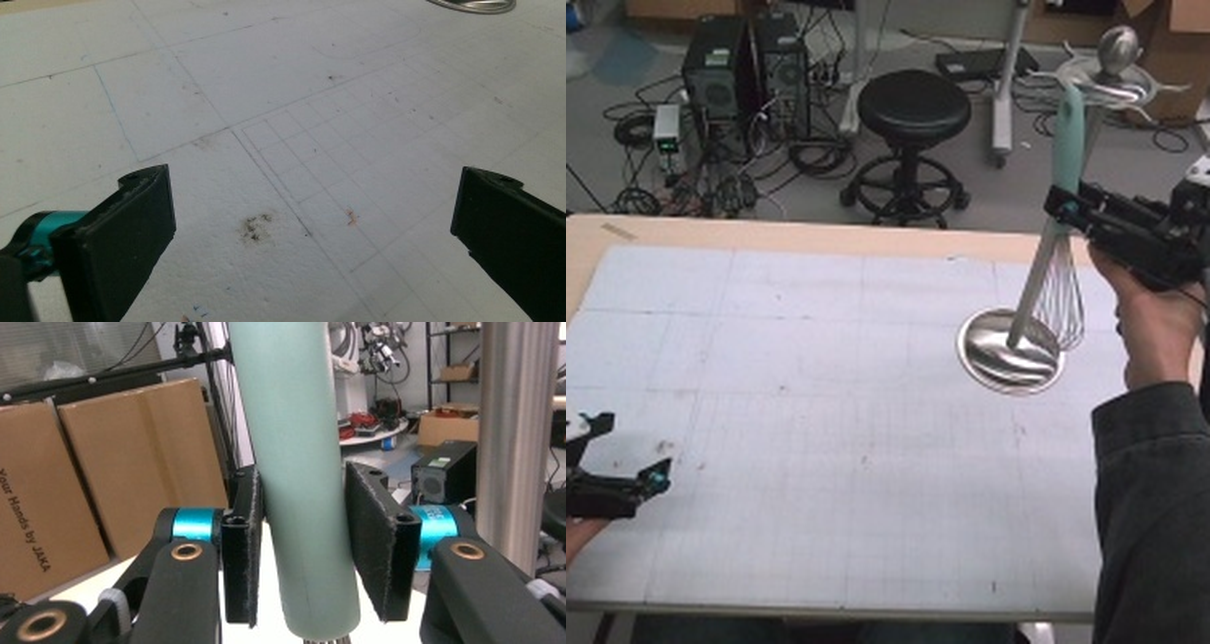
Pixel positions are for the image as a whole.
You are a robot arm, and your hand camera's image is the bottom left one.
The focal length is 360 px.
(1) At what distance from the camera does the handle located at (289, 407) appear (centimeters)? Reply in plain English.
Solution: The estimated depth of the handle located at (289, 407) from the camera is 8.7 centimeters.
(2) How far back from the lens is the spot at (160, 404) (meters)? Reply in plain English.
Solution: Seen from the camera, the spot at (160, 404) lies at a depth of 2.095 meters.
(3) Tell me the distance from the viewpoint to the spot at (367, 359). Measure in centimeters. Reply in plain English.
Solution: From the viewpoint of this photo, the spot at (367, 359) is 334.2 centimeters away.
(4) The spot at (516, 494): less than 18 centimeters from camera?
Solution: yep
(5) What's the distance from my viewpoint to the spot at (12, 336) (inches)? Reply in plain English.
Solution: From the viewpoint of this photo, the spot at (12, 336) is 89.8 inches away.
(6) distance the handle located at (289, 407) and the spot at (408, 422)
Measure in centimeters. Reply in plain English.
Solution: The handle located at (289, 407) and the spot at (408, 422) sit about 347.4 centimeters from each other.
